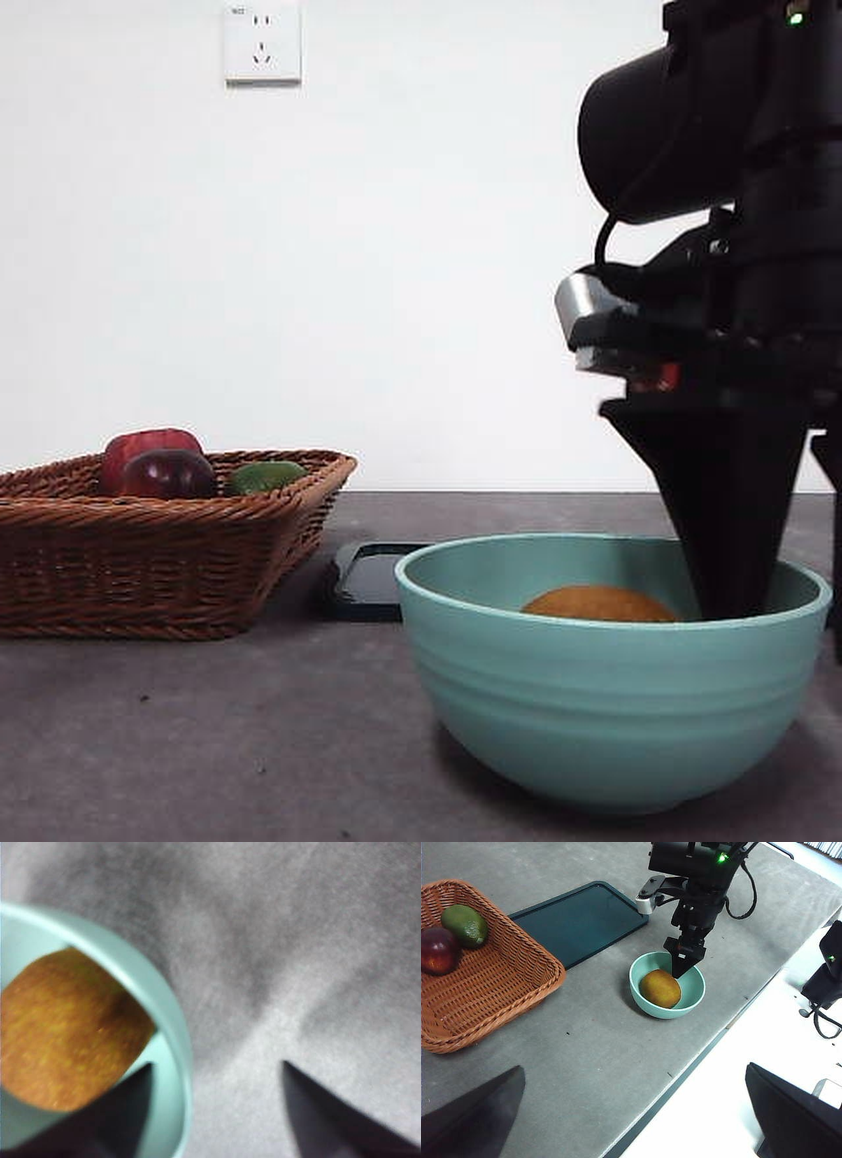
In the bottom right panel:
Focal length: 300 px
Quick sanity check: is the mint-green bowl at pixel (x=692, y=1002) closer than 20 cm to the end effector tips?
A) Yes
B) No
-> B
